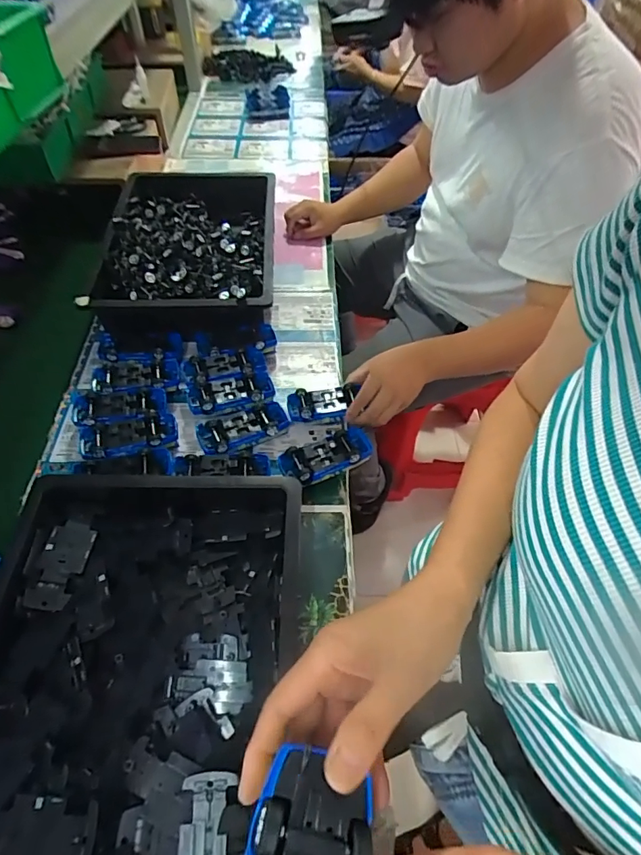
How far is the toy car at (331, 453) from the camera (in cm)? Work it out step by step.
Edges: (281, 474), (369, 436)
Real size ≈ 13.3 cm
Apparent size = √((369 - 281)² + (474 - 436)²) = 96 px
Focal length ≈ 470 px
Depth = focal length × real size / apparent size = 470 × 13.3 / 96 = 65.1 cm
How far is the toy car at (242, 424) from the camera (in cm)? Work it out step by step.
Edges: (198, 442), (288, 417)
Real size ≈ 13.8 cm
Apparent size = √((288 - 198)² + (442 - 417)²) = 93 px
Depth = focal length × real size / apparent size = 470 × 13.8 / 93 = 69.7 cm
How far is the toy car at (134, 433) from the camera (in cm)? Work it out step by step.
Edges: (78, 445), (178, 431)
Real size ≈ 14.4 cm
Apparent size = √((178 - 78)² + (445 - 431)²) = 101 px
Depth = focal length × real size / apparent size = 470 × 14.4 / 101 = 67.0 cm
